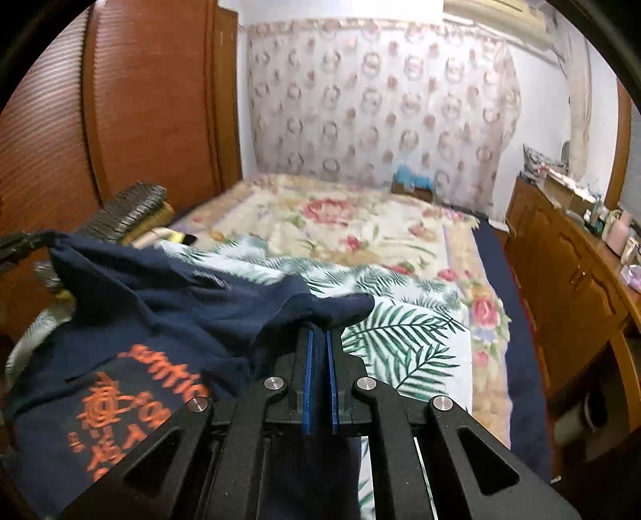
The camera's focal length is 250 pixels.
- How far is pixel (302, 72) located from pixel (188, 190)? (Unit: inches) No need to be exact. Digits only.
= 56
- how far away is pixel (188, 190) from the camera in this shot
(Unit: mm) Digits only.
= 1114
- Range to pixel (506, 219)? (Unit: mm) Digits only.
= 1672
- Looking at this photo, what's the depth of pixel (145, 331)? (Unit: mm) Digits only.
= 172
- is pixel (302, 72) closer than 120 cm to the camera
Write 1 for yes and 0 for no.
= 0
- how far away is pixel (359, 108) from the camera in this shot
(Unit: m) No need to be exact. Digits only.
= 1.63
